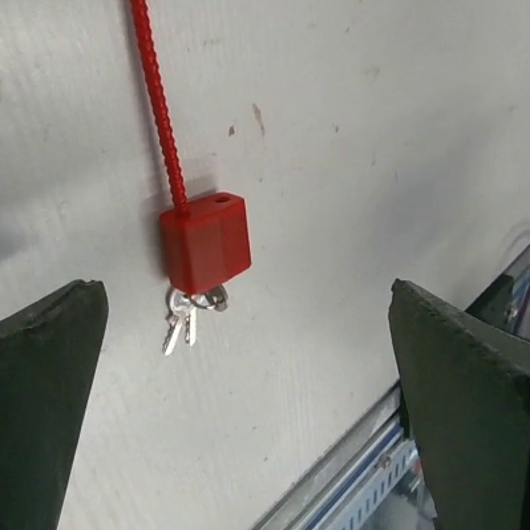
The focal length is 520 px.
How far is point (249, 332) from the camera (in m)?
0.257
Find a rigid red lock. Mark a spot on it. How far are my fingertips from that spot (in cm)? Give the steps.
Where the fingertips would meet: pixel (245, 290), depth ≈ 14.9 cm
Rigid red lock: pixel (205, 241), depth ≈ 19.7 cm
Ahead = object depth − fingertip depth = 19.7 − 14.9 = 4.8 cm
Right of the fingertips ≈ -1.5 cm
Down from the fingertips ≈ -1.3 cm
Total distance = √(ahead² + right² + down²) = √(4.8² + (-1.5)² + (-1.3)²) = 5.2 cm
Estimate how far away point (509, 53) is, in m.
0.388
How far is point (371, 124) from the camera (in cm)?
28.5
